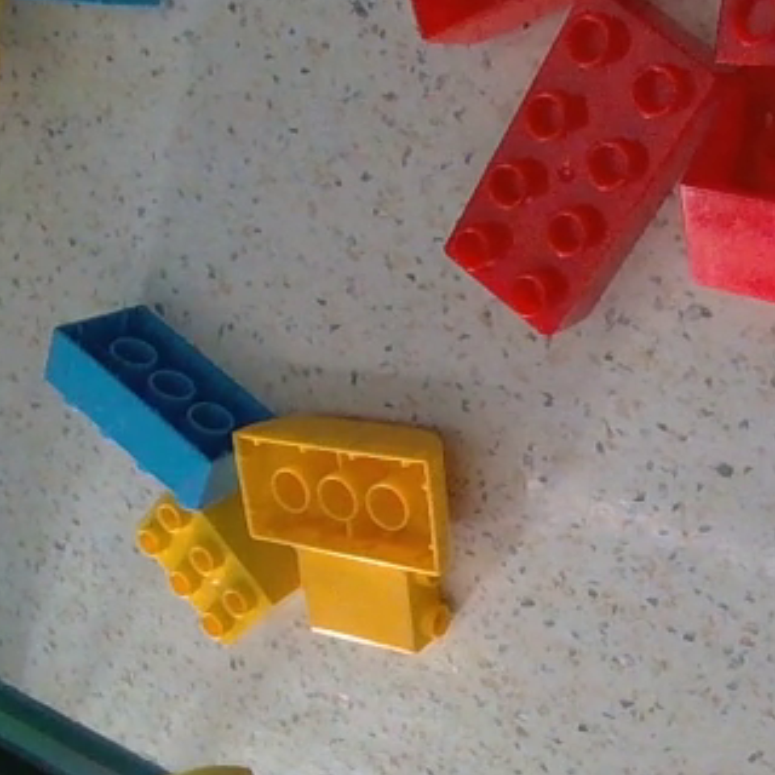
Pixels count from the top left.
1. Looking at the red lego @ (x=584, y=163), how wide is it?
3 cm
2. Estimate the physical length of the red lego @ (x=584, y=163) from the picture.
6 cm
